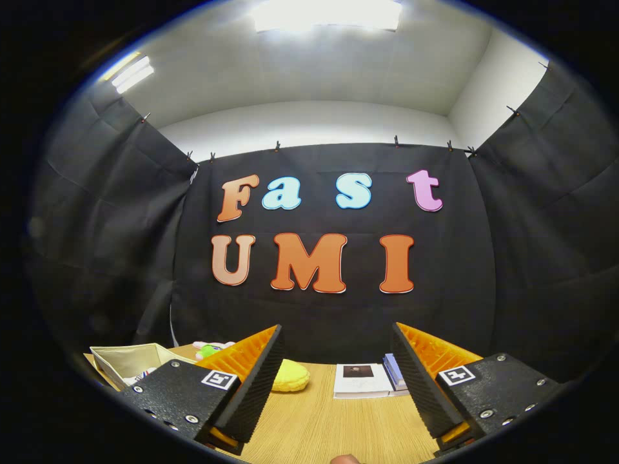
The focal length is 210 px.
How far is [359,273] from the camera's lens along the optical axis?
0.941 metres

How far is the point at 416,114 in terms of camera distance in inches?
76.72

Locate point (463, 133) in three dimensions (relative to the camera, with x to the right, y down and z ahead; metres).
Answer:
(1.631, -1.290, 1.619)

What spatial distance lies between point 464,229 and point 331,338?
907 millimetres

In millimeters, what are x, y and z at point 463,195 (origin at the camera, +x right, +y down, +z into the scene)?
(835, -245, 928)

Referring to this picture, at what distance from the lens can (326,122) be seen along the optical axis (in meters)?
1.992

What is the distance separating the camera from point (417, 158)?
43.12 inches

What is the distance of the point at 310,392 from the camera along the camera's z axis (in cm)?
47.8

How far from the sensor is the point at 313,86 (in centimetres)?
198.2

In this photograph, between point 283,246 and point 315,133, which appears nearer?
point 283,246

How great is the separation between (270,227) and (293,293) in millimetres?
427

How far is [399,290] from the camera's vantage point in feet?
2.846

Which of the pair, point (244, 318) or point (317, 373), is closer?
point (317, 373)

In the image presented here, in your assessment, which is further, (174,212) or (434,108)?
(434,108)

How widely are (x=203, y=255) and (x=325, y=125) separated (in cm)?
183.0

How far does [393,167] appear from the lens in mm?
1109

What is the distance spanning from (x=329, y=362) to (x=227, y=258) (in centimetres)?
83.0
